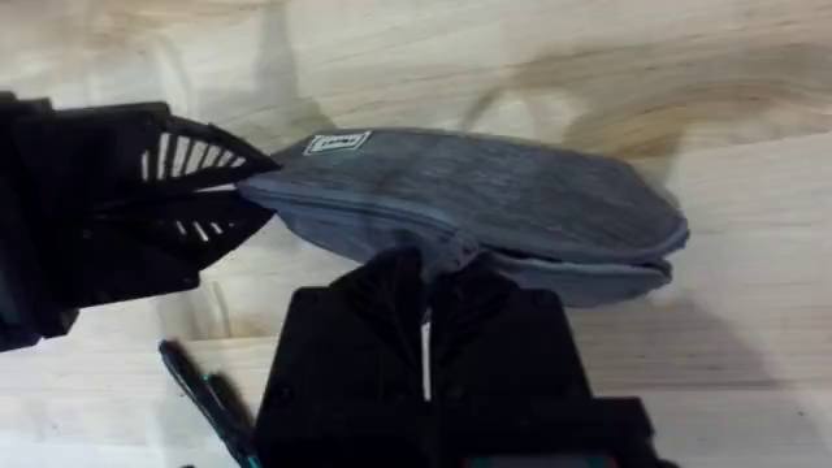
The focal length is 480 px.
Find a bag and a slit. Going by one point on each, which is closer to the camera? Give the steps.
Bag: pixel (520, 195), depth ≈ 21.5 cm
Slit: pixel (585, 260), depth ≈ 19.4 cm
Comparison: 19.4 < 21.5
Answer: slit
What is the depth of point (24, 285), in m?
0.193
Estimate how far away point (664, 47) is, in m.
0.254
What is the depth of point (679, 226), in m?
0.210
